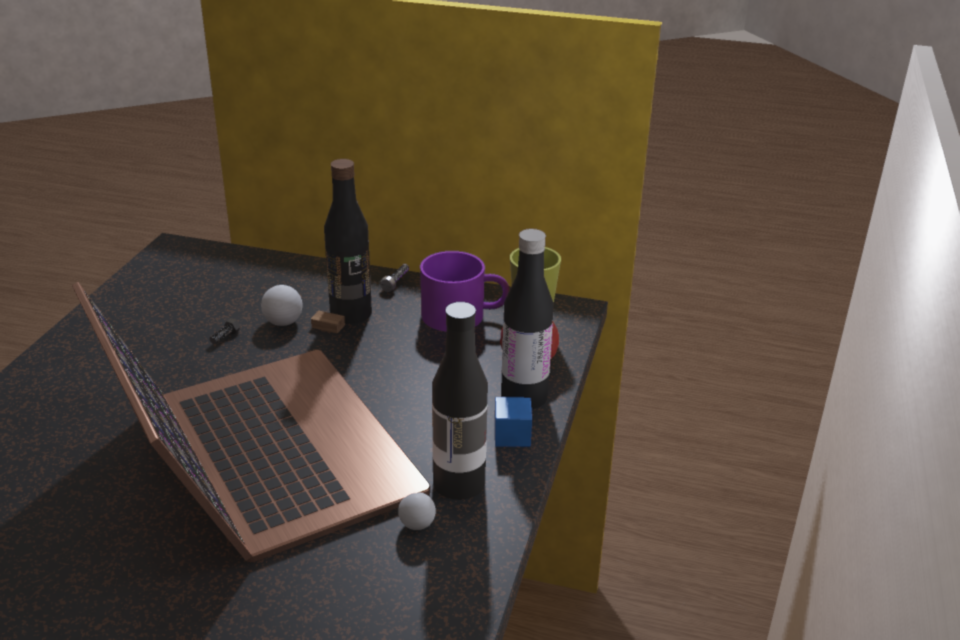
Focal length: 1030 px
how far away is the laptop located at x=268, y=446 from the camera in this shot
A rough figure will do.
~1.2 m.

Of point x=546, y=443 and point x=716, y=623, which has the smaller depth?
Point x=546, y=443.

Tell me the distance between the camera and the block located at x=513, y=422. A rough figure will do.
~1.2 m.

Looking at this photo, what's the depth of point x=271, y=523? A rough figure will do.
~1.1 m.

